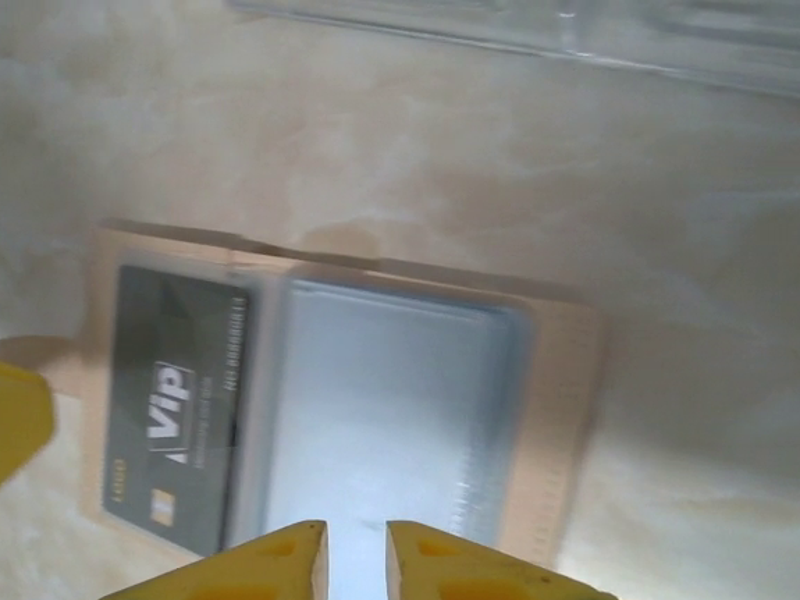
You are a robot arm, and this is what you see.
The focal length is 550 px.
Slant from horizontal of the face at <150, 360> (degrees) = 5
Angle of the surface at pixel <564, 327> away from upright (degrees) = 89
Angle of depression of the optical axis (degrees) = 70
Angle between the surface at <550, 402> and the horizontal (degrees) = 21
